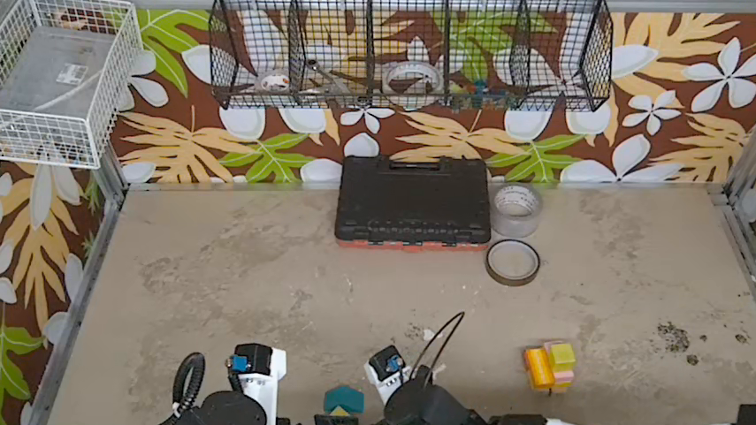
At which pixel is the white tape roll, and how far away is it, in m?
(408, 76), 1.003 m
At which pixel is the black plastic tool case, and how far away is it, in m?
(380, 201), 1.155 m
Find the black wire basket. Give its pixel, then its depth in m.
(316, 38), 0.990 m
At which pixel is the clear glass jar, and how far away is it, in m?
(515, 208), 1.187 m
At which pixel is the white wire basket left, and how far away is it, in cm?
(43, 78), 87.1 cm
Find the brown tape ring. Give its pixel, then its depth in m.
(509, 262), 1.106 m
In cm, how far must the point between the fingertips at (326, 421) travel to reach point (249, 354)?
14.0
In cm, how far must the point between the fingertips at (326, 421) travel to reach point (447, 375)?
30.1
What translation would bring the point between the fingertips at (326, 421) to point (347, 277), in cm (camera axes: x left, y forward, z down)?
0.2, 36.5, -14.8
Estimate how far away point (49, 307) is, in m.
1.036
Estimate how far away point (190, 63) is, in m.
1.049
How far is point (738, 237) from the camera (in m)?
1.198
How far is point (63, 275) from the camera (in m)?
1.085
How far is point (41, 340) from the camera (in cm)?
102.5
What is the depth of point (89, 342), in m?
1.050
